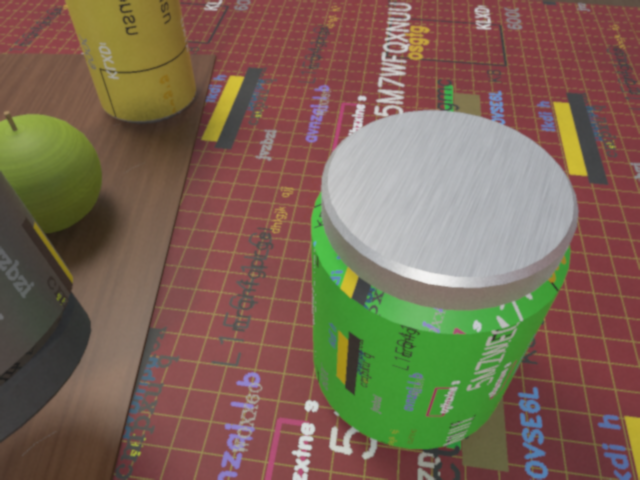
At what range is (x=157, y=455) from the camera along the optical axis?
233 millimetres

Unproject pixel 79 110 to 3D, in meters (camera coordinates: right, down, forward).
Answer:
(-0.168, -0.090, 0.389)

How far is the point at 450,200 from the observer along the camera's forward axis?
0.562 feet

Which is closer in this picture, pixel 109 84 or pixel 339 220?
pixel 339 220

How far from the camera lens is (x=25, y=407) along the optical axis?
0.162 meters

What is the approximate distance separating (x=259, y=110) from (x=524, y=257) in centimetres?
27.5

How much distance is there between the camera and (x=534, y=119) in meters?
0.387

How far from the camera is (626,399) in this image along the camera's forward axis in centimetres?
24.9

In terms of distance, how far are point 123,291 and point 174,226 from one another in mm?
51

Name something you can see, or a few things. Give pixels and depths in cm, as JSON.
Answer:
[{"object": "jar", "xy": [433, 271], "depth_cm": 15.3}]

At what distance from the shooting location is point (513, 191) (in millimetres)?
174

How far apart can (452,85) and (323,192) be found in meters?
0.276

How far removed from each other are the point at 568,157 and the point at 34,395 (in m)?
0.328

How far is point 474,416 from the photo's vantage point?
0.706 ft

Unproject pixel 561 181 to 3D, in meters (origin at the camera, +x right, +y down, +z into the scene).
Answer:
(0.077, -0.019, 0.177)

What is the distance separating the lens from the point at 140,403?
248 millimetres

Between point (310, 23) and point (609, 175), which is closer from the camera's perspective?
point (609, 175)

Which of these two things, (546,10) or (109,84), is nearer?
(109,84)
